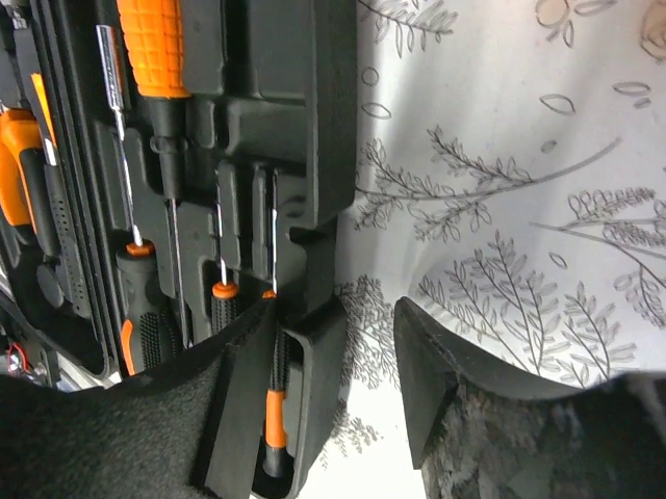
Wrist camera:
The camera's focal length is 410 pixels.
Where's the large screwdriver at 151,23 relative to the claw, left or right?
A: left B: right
A: left
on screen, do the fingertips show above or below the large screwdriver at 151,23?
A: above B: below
B: below
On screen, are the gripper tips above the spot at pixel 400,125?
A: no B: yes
A: no
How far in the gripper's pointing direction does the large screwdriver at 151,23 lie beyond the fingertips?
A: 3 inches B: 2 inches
A: 3 inches
